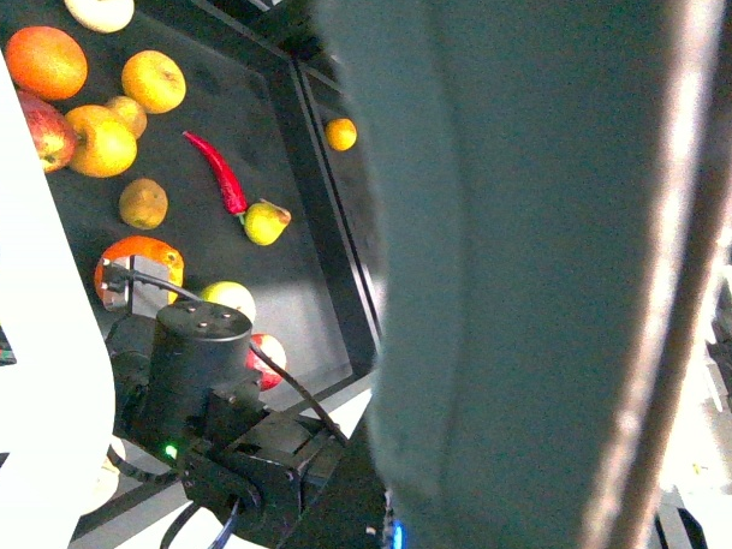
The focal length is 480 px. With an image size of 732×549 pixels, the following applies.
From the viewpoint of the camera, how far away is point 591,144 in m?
0.068

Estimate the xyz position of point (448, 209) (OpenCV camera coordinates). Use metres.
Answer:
(0.014, -0.011, 0.079)

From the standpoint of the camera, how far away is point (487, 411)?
3.27 inches

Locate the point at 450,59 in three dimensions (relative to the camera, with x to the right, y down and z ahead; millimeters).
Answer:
(13, -32, 71)

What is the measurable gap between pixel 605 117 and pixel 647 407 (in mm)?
48

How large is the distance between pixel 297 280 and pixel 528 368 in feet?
2.785

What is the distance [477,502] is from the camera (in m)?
0.087

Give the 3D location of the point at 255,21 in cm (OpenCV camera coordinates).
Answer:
(-23.5, -53.9, 101.9)

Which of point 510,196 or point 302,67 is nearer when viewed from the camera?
point 510,196

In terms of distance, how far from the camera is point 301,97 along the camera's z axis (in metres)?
1.048

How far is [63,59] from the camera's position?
53.6 centimetres

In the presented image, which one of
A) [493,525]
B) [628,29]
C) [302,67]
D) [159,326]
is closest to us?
[628,29]

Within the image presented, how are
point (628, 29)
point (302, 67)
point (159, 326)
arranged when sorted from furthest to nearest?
point (302, 67) → point (159, 326) → point (628, 29)

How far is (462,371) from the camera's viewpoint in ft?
0.274

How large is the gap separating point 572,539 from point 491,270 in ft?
0.166

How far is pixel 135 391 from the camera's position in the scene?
31.3 centimetres

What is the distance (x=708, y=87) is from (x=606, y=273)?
0.029 metres

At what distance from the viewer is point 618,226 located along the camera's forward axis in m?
0.070

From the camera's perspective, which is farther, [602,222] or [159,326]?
[159,326]

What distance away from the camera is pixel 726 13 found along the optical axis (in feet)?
0.219

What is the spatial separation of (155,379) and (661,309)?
0.293m

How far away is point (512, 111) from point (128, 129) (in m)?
0.614

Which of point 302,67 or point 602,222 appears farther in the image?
point 302,67
